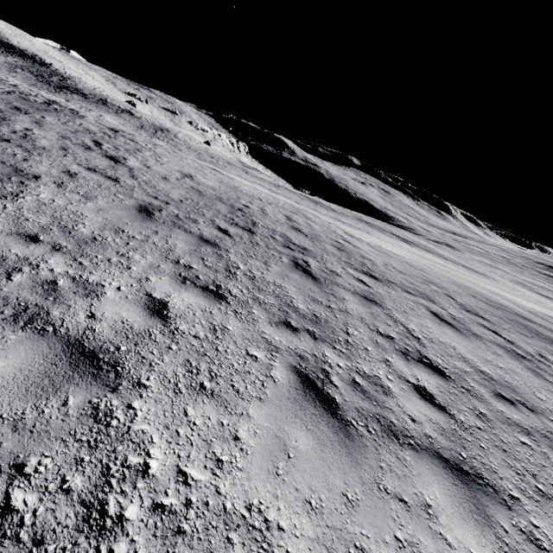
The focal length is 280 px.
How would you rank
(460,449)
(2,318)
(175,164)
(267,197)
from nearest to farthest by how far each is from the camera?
(2,318) < (460,449) < (175,164) < (267,197)

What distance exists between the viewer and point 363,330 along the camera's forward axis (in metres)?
5.31

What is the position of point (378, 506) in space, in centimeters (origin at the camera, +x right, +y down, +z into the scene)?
(87, 198, 238)

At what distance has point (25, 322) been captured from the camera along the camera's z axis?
2752mm

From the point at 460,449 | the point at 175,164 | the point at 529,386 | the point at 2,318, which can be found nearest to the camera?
the point at 2,318

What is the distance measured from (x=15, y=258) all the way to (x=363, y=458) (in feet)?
15.6

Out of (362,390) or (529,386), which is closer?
(362,390)

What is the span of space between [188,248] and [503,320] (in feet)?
35.4

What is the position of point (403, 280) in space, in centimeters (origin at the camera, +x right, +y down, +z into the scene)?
(455, 14, 987)

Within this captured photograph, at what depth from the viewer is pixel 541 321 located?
12.1m

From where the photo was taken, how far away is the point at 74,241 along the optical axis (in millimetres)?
4449

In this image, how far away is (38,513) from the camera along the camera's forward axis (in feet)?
5.29

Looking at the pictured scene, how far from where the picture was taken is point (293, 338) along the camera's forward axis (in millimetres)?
4254

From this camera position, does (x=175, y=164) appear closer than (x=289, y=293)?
No

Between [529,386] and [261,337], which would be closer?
[261,337]

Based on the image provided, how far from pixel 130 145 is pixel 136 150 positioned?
1.01 m

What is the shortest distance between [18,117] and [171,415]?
13.4m

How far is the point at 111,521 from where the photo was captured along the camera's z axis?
170cm

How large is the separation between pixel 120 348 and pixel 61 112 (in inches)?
687

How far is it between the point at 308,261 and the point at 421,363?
386 cm

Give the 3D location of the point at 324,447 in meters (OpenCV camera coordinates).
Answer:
(0.47, 1.68, 2.72)

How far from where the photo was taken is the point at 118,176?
834 cm

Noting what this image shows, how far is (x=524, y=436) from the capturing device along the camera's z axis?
409cm
